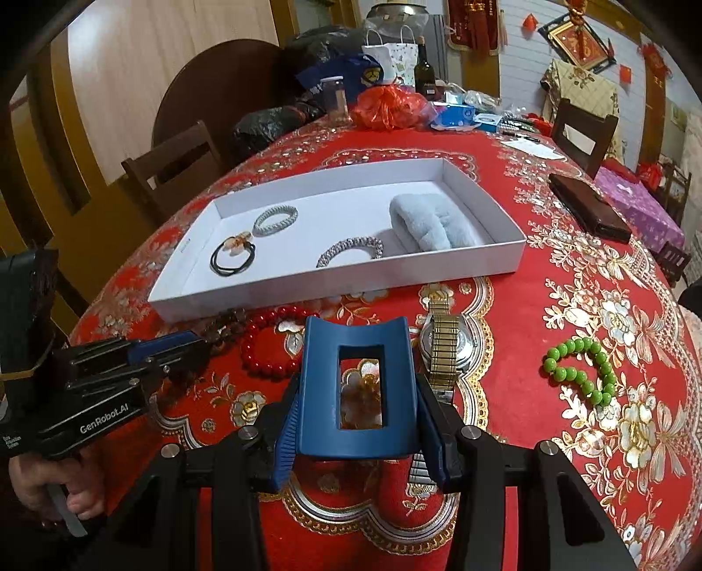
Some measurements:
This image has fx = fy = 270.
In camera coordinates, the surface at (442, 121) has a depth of 55 cm.
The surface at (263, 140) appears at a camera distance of 78 cm.
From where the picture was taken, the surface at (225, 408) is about 16 cm away.
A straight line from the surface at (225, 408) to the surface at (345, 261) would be 16 cm long.
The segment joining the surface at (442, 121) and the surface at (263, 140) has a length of 60 cm.
